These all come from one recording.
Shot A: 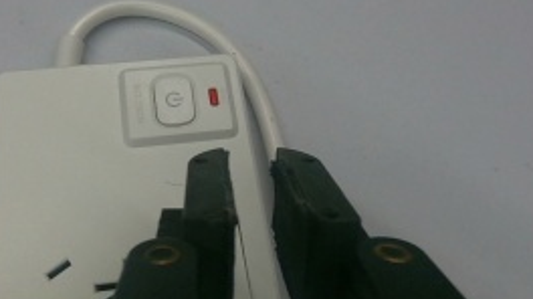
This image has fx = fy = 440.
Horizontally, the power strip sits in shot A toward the left.
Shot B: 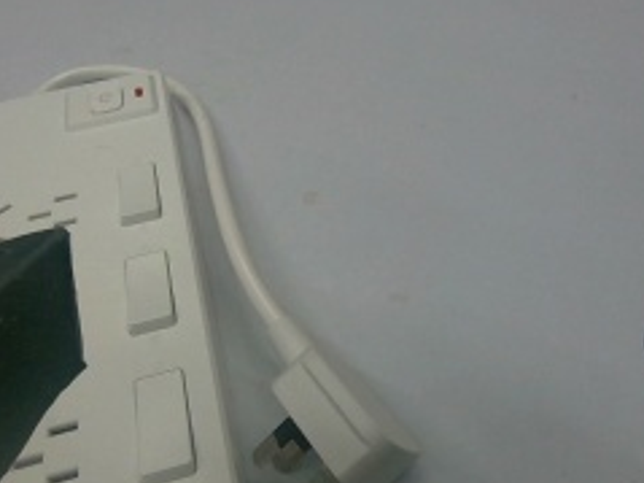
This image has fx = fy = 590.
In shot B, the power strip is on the left.
